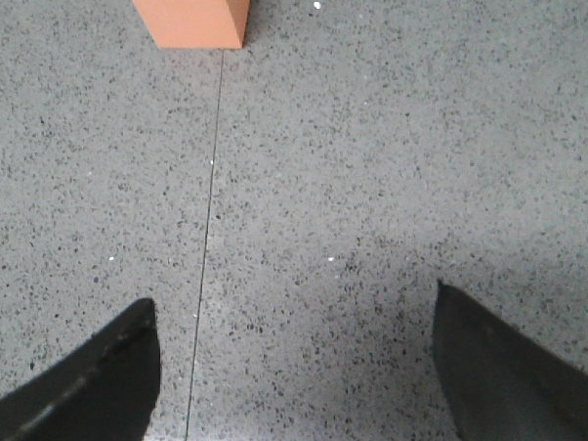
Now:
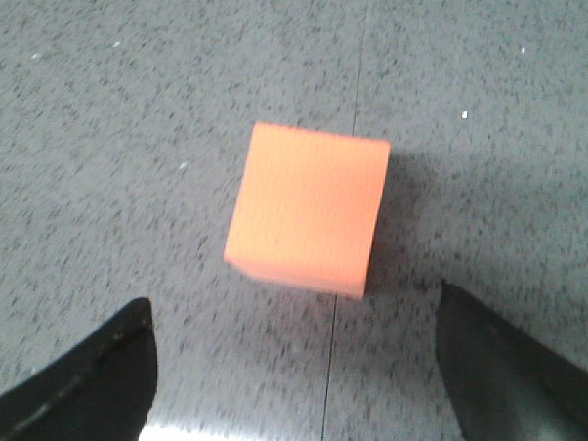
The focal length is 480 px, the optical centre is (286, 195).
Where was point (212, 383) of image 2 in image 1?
[131, 118]
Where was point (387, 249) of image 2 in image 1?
[259, 20]
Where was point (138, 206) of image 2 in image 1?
[71, 18]
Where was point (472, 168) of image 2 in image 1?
out of view
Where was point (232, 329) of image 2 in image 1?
[145, 83]
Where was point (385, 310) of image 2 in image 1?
[258, 57]
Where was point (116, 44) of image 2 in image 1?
out of view
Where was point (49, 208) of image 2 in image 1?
[2, 29]
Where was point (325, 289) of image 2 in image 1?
[213, 48]
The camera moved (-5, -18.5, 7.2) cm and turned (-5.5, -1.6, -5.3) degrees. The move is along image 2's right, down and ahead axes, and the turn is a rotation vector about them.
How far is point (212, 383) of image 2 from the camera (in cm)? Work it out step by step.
In image 1: (131, 118)
Lens distortion: small
Corrected for the turn = (131, 118) rotated by (5.5, 1.6, 5.3) degrees = (152, 57)
Parallax in y = 57 - 383 = -326 px
Pixels from centre = 57 - 195 = -138 px
Depth = (focal length * move down - pixels from centre * move ahead) / parallax = (480 * (-18.5) - (-138) * 7.2) / (-326) = (-8880 - (-993.6)) / (-326) = -7886.4 / (-326) = 24.2 cm
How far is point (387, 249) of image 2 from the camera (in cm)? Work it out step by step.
In image 1: (259, 20)
Lens distortion: small
Corrected for the turn = (259, 20) rotated by (5.5, 1.6, 5.3) degrees = (291, -35)
Parallax in y = -35 - 249 = -284 px
Pixels from centre = -35 - 195 = -230 px
Depth = (focal length * move down - pixels from centre * move ahead) / parallax = (480 * (-18.5) - (-230) * 7.2) / (-284) = (-8880 - (-1656)) / (-284) = -7224 / (-284) = 25.4 cm
